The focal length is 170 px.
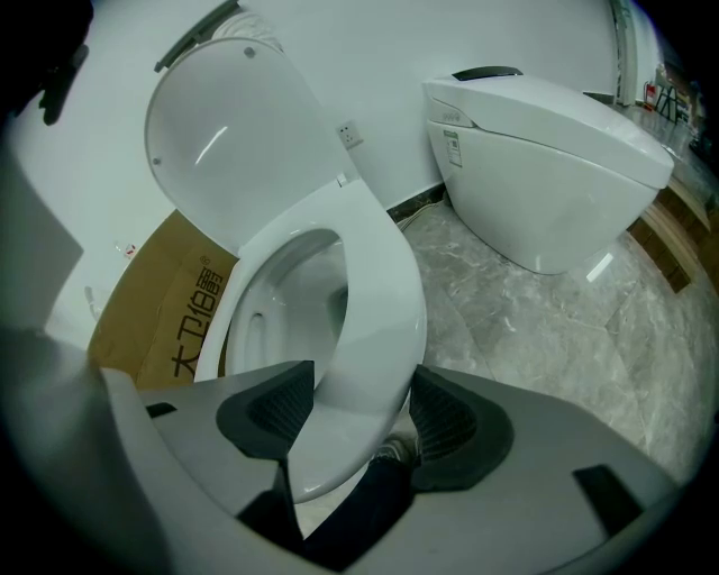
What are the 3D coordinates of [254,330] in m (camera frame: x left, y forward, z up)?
(0.215, 0.303, -0.100)

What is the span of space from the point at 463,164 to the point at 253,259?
0.58 metres

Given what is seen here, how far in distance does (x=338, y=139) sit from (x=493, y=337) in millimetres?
605

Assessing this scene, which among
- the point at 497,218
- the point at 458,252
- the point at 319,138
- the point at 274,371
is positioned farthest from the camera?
the point at 458,252

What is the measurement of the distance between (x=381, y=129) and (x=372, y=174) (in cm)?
17.1

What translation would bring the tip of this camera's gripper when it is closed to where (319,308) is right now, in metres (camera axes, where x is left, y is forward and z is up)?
(0.101, 0.320, -0.017)

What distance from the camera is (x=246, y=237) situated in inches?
13.62

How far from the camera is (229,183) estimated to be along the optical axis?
0.836 ft

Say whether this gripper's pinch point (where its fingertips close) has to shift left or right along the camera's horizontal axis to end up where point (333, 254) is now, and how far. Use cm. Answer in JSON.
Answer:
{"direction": "left", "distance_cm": 6.0}

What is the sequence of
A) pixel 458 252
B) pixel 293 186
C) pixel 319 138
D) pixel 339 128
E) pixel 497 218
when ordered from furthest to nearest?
pixel 458 252, pixel 339 128, pixel 497 218, pixel 293 186, pixel 319 138

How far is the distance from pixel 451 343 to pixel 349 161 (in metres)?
0.53

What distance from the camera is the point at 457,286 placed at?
1.723ft

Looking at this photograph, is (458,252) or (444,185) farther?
(444,185)

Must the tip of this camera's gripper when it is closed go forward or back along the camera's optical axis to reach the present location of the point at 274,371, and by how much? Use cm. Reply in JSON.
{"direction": "back", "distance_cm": 3.5}

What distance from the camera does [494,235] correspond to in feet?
1.51

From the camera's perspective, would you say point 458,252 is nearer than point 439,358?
No

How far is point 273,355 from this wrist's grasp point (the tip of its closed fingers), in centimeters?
28.1

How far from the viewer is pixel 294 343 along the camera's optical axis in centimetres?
35.3

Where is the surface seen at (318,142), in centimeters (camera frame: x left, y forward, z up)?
(7.5, 24.2, 24.2)

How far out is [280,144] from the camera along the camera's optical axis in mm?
232

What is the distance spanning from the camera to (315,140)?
24.0 cm

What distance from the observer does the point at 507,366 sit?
0.35 m

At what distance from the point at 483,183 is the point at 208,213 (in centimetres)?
66.7

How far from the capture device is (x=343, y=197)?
0.864ft

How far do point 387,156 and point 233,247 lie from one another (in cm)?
60.0

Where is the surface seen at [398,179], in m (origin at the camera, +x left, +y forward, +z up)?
(-0.153, 0.637, 0.424)
